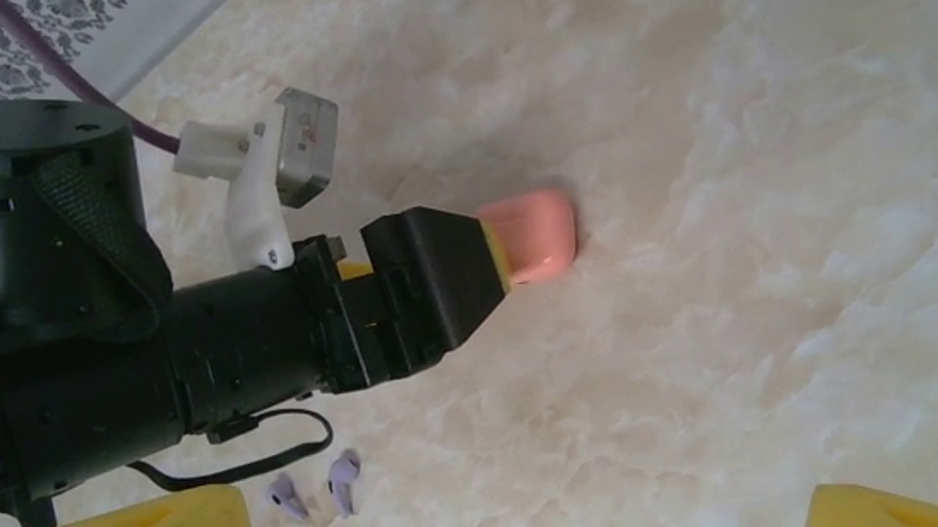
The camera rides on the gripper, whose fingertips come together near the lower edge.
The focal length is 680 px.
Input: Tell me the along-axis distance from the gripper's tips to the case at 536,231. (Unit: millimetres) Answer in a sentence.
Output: Looking down the gripper's axis, the fingertips are behind the case at 536,231 by 233 mm.
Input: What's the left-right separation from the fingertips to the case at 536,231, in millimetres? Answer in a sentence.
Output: The lateral offset of the case at 536,231 from the gripper fingertips is 6 mm to the right.
